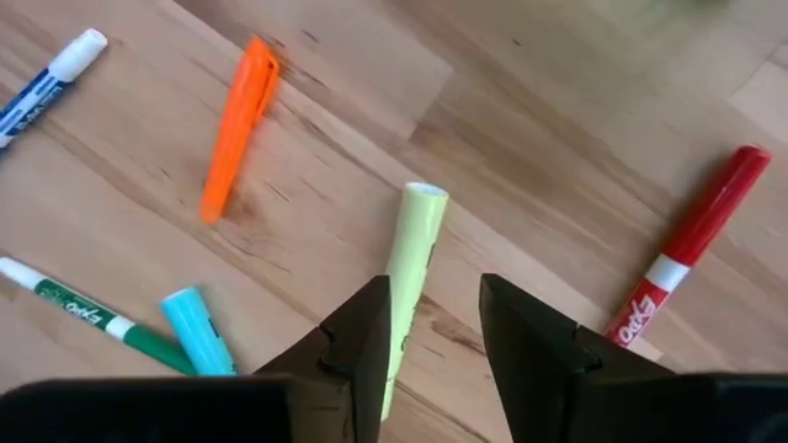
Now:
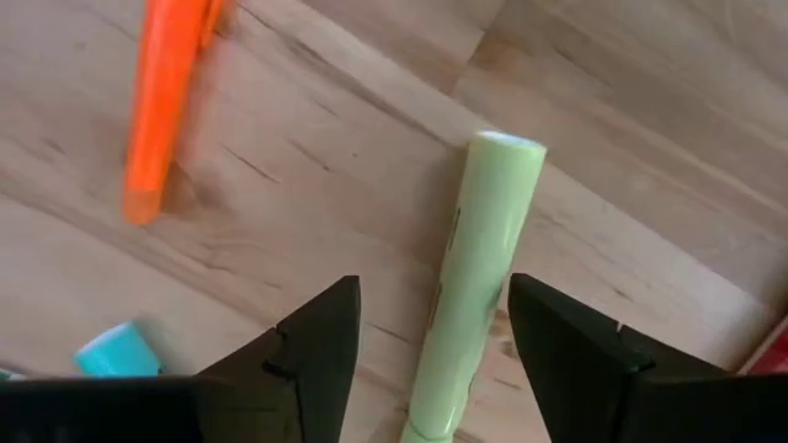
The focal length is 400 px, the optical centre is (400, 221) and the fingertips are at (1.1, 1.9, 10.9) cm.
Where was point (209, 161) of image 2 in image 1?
[253, 188]
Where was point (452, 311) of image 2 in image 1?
[395, 295]
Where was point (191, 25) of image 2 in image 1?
[250, 111]
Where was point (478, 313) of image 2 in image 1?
[406, 295]
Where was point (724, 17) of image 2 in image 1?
[558, 125]
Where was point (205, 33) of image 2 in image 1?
[257, 114]
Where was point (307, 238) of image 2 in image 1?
[307, 240]
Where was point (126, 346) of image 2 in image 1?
[191, 300]
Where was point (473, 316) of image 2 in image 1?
[407, 299]
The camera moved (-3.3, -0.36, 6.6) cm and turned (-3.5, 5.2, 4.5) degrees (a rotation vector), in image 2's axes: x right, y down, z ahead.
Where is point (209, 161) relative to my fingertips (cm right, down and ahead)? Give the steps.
In image 1: (253, 188)
Lens distortion: small, but the point shifts too little to triangulate reliably
Estimated depth ≈ 11.7 cm
Right of the camera = (x - centre x) * depth / focal length = (209 - 400) * 11.7 / 400 = -5.6 cm
Down from the camera = (y - centre y) * depth / focal length = (161 - 221) * 11.7 / 400 = -1.8 cm
Offset = (right, down, depth) - fingertips = (-5.6, -1.8, 11.7) - (1.1, 1.9, 10.9) = (-6.7, -3.7, 0.8) cm
Would the fingertips close on that exact spot? no
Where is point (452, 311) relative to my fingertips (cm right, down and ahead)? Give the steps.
In image 1: (395, 295)
Lens distortion: small
With the camera's turn undone = (395, 295) rotated by (3.5, -5.2, -4.5) degrees = (364, 272)
Shift in x = 364 - 452 = -88 px
Pixels from centre = 364 - 400 = -36 px
Depth = (focal length * move right - pixels from centre * move ahead) / shift = (400 * (-3.3) - (-36) * 6.6) / (-88) = (-1320 - (-237.6)) / (-88) = -1082.4 / (-88) = 12.3 cm
Right of the camera = (x - centre x) * depth / focal length = (452 - 400) * 12.3 / 400 = 1.6 cm
Down from the camera = (y - centre y) * depth / focal length = (311 - 221) * 12.3 / 400 = 2.8 cm
Offset = (right, down, depth) - fingertips = (1.6, 2.8, 12.3) - (1.1, 1.9, 10.9) = (0.5, 0.9, 1.4) cm
Would the fingertips close on that exact spot? maybe
